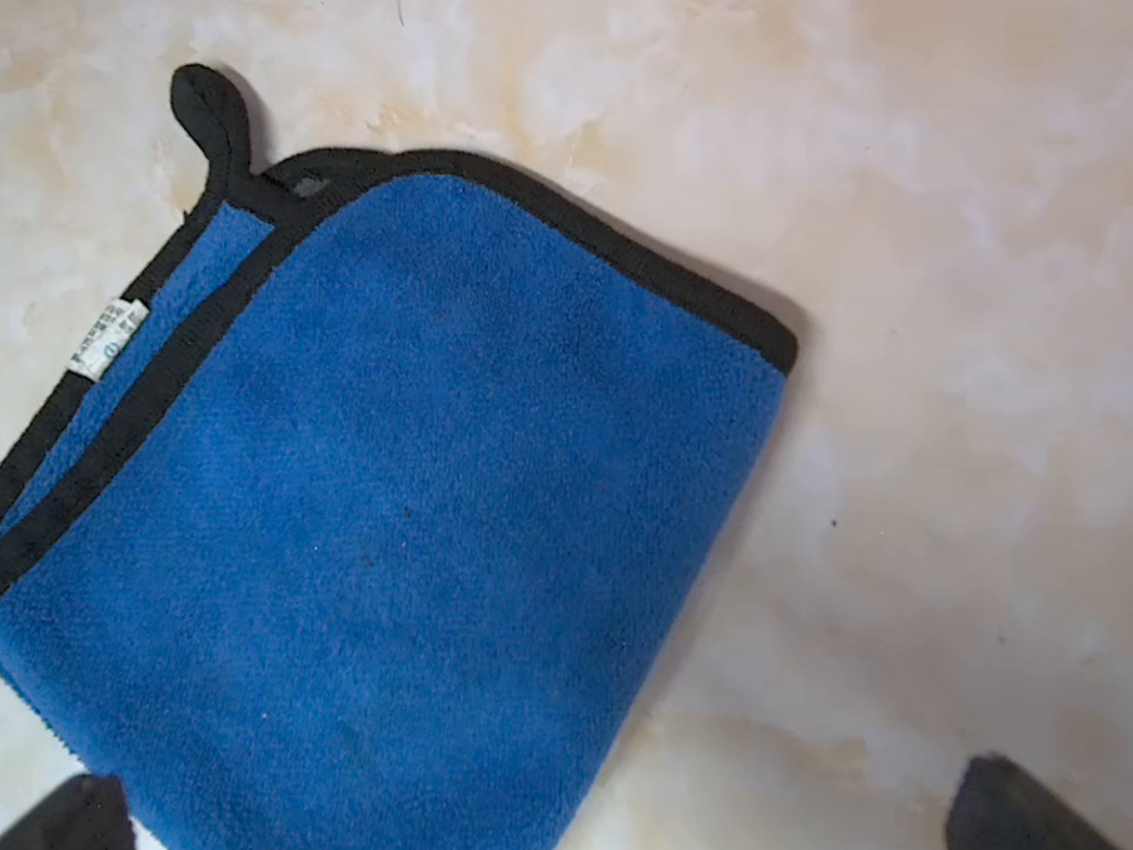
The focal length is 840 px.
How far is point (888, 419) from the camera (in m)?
0.214
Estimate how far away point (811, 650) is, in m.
0.197
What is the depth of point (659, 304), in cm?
22.0
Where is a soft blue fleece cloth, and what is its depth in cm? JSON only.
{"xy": [343, 620], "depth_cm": 19.8}
